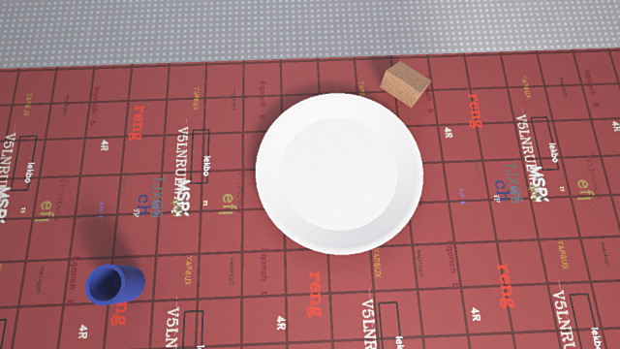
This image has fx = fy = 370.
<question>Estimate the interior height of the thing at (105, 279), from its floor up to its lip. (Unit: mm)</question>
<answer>46</answer>
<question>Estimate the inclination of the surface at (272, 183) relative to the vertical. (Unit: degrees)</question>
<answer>65</answer>
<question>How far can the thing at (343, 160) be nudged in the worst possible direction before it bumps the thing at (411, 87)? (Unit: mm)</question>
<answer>29</answer>
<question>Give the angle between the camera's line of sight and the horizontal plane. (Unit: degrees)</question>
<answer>75</answer>
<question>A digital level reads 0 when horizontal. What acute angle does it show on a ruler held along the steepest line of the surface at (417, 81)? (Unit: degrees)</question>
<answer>40</answer>
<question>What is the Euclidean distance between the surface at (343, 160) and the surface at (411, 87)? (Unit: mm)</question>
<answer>122</answer>
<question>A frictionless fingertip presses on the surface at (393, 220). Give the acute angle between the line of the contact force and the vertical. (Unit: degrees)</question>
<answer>25</answer>
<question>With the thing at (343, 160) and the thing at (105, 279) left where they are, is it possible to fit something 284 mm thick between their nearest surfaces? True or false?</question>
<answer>False.</answer>
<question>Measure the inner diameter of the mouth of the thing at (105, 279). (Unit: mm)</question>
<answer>33</answer>
